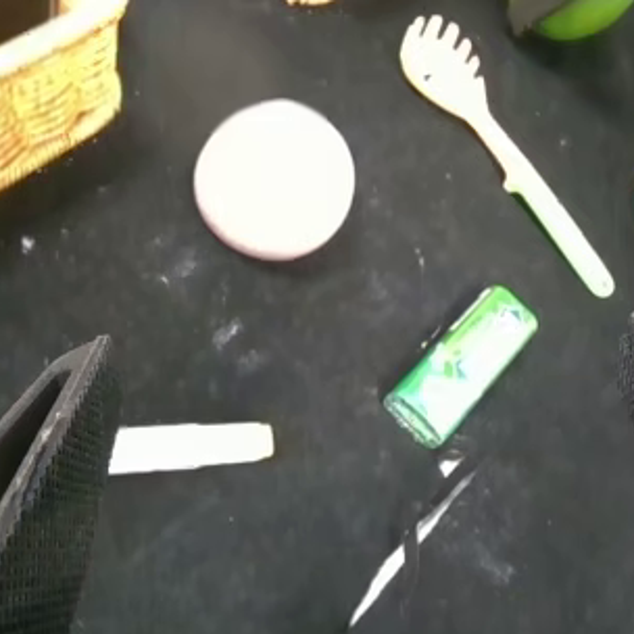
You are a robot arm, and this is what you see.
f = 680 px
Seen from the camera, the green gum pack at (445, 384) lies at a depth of 0.292 m.
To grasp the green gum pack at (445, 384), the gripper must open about 0.029 m.
